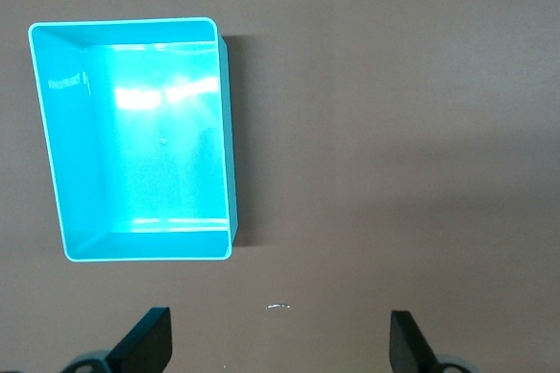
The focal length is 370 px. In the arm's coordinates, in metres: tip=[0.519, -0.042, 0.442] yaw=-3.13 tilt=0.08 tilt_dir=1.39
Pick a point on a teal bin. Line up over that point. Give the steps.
Teal bin: pixel (227, 129)
Where the gripper would land: (302, 183)
Error right in the picture: about -0.105 m
Error up in the picture: about 0.089 m
Picture right, in the arm's axes = (cos(yaw), sin(yaw)) = (cos(-3.13), sin(-3.13)) = (-1.000, -0.012)
Picture up, in the arm's axes = (-sin(yaw), cos(yaw)) = (0.012, -1.000)
Move = error right * picture right + error up * picture up = -0.105 * (-1.000, -0.012) + 0.089 * (0.012, -1.000) = (0.106, -0.088) m
Goal = tip + move = (0.519, -0.042) + (0.106, -0.088) = (0.625, -0.130) m
Length of the move = sqrt(0.106^2 + (-0.088)^2) = 0.138 m
Lined up already (within 0.02 m)? 0.138 >= 0.02, so no
